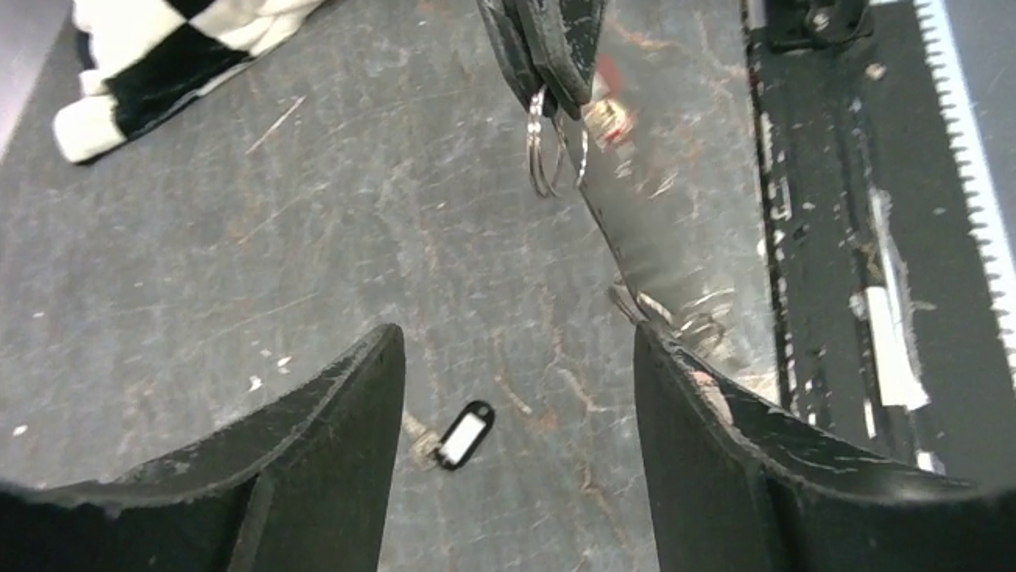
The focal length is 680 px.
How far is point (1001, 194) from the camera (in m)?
0.399
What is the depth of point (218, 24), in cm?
58.0
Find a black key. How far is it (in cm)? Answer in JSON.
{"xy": [462, 435], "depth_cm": 41.7}
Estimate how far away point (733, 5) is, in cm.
51.1
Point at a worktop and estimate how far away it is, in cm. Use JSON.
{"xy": [243, 268], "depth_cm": 52.1}
